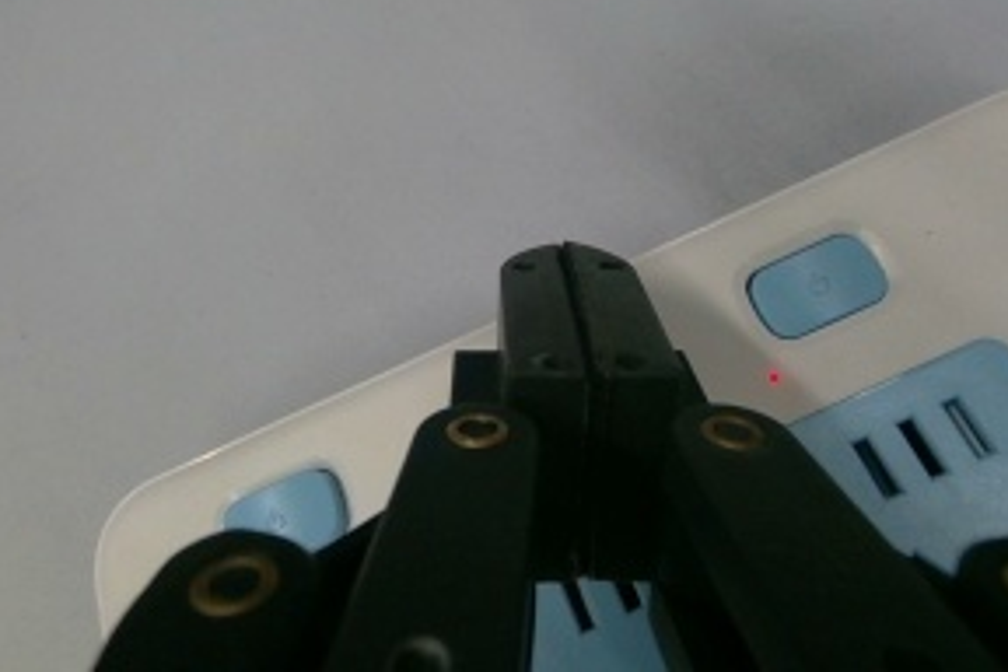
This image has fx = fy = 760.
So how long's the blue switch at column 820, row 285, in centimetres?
1.8 centimetres

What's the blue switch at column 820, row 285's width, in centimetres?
1.0 centimetres

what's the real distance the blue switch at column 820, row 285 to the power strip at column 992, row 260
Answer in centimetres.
2.3 centimetres

